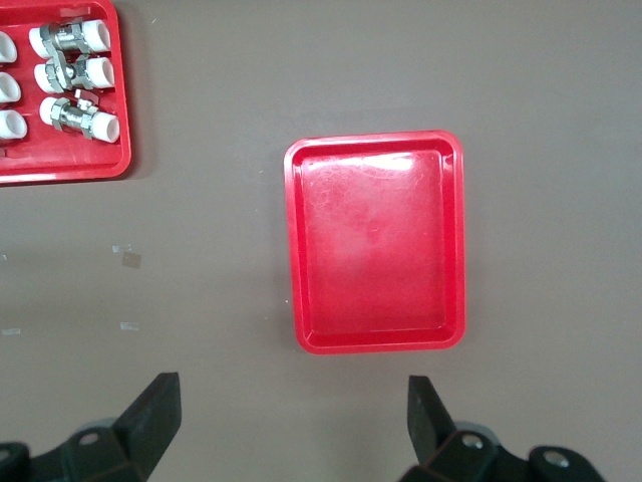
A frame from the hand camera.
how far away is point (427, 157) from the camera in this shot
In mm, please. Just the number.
596

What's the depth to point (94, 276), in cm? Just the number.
63.8

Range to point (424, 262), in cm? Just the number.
61.5

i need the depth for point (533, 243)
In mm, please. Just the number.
607

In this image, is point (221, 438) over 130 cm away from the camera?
no

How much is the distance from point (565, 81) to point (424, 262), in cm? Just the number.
34.2

